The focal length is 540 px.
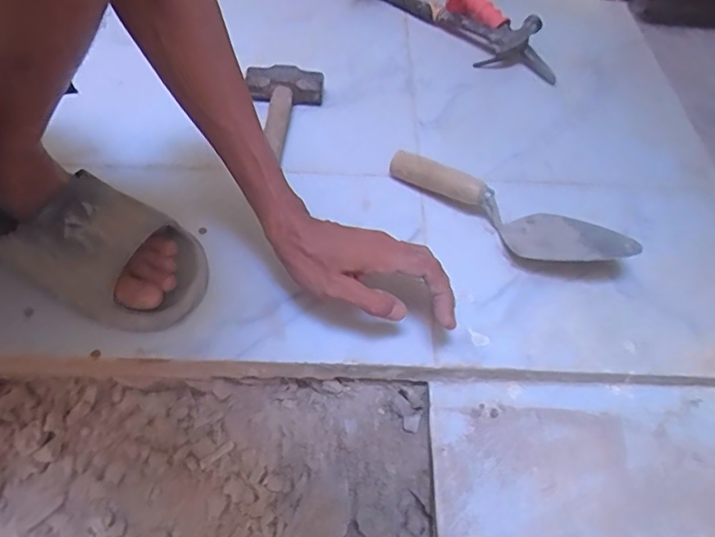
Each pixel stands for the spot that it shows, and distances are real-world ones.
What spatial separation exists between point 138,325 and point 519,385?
0.36m

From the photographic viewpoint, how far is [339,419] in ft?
1.75

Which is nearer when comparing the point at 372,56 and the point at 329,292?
the point at 329,292

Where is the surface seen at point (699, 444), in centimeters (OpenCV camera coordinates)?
(31.1, 16.1, 50.5)

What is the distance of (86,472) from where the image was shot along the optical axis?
49.1cm

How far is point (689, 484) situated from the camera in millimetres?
487

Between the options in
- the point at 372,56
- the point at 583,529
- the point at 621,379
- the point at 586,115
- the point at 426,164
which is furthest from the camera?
the point at 372,56

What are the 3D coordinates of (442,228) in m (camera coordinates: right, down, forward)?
(0.095, -0.045, 0.612)

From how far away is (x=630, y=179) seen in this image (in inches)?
26.58

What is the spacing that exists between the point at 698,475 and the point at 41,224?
24.80 inches

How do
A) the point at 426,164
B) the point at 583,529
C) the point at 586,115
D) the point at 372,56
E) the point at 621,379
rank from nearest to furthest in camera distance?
the point at 583,529 → the point at 621,379 → the point at 426,164 → the point at 586,115 → the point at 372,56

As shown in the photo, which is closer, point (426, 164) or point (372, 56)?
point (426, 164)

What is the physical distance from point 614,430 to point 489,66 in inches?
21.21

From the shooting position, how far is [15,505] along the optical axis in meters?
0.48

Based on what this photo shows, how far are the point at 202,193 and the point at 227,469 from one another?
31.1cm

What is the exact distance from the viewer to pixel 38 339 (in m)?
0.53

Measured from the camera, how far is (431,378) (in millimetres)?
522

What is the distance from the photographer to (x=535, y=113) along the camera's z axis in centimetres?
74.8

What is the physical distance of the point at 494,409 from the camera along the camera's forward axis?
518 millimetres

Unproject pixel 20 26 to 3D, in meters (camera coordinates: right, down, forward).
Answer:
(-0.172, -0.123, 0.271)

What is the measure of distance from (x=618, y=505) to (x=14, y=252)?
0.61 metres

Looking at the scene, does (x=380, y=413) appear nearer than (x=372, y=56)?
Yes

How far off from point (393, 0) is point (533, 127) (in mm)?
324
